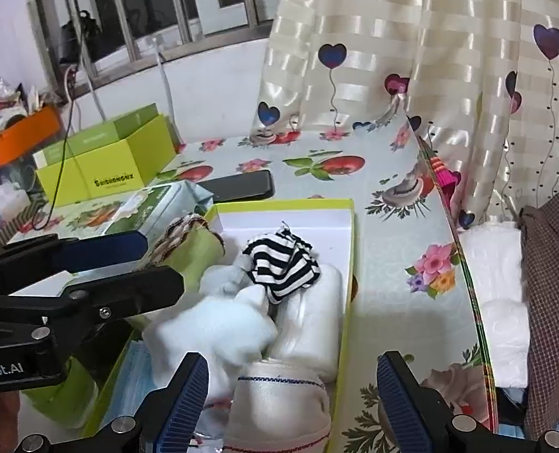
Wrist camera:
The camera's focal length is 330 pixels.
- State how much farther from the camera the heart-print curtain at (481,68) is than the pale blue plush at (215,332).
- around 26.9 centimetres
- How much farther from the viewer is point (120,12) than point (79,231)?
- around 7.8 centimetres
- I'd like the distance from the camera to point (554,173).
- around 48.2 centimetres
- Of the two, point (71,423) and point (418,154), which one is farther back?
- point (418,154)
